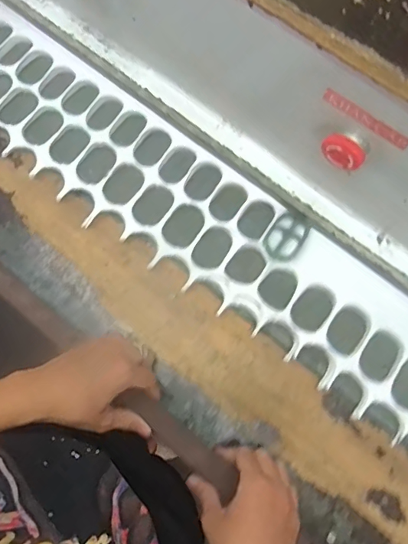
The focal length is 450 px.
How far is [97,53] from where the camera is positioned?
1.829ft

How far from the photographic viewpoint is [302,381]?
556 mm

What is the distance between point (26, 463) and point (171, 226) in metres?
0.312

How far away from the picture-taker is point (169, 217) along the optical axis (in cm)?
57.6

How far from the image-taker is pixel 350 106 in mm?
375

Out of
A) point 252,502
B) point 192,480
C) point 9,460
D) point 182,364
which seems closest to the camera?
point 9,460

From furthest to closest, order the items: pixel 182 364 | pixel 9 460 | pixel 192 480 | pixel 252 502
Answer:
pixel 182 364
pixel 192 480
pixel 252 502
pixel 9 460

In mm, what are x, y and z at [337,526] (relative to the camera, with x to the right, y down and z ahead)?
(144, 277, 530)

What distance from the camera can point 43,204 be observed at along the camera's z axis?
23.13 inches

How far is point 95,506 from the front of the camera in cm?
37.3

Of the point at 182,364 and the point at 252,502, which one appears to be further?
the point at 182,364

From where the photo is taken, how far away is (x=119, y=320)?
0.565 metres

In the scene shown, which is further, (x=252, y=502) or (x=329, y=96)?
(x=252, y=502)

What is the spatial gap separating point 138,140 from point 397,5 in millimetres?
348

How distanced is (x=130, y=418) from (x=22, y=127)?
0.407 m

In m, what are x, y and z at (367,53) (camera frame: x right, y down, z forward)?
(0.113, -0.153, 0.318)

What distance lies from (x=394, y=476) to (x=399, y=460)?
19 millimetres

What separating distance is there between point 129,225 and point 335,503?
39.9cm

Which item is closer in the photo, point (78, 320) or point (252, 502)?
point (252, 502)

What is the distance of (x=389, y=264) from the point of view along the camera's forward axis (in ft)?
1.697

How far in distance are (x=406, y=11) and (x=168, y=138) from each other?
0.328m

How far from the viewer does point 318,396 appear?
55.8 cm

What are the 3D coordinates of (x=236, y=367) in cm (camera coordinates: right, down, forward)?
(3.7, 11.4, 56.0)
